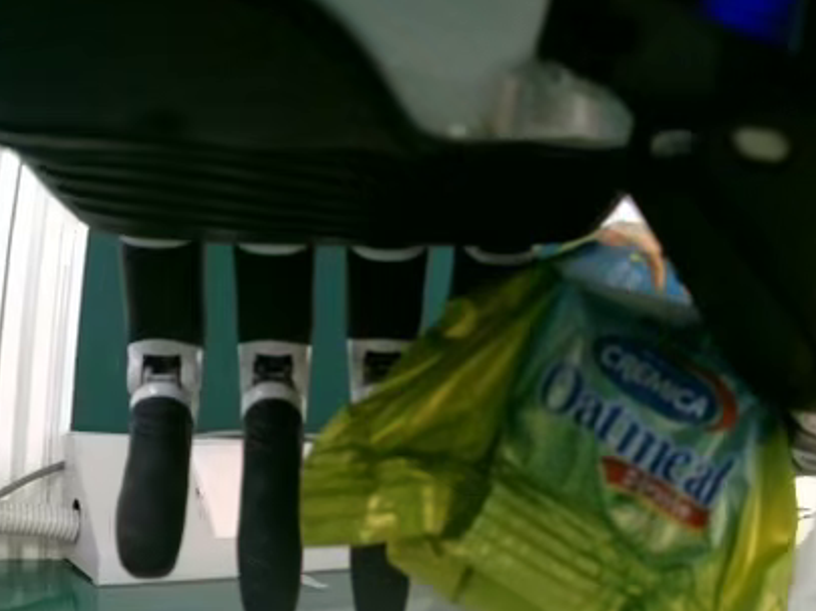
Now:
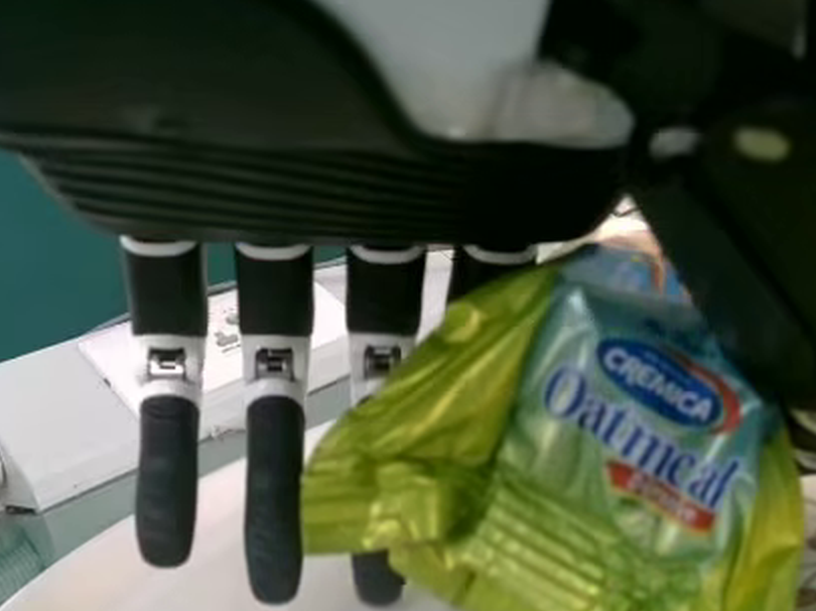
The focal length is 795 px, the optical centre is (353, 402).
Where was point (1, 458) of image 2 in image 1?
[80, 519]
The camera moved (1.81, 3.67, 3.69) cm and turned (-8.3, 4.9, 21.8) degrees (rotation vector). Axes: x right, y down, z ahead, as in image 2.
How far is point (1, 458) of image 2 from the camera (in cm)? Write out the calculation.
Match in image 1: (80, 519)
Lens distortion: too large to triangulate
Depth ≈ 38.3 cm
